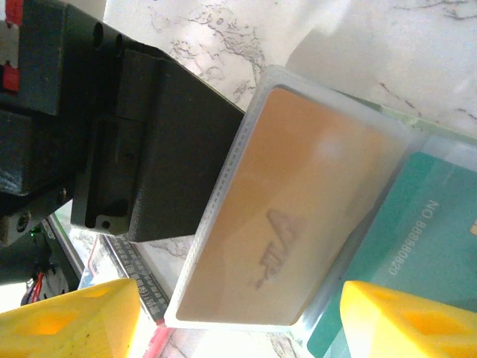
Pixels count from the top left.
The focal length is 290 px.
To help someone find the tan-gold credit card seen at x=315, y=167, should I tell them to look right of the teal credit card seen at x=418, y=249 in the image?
no
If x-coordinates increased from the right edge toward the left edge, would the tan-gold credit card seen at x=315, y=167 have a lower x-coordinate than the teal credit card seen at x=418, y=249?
no
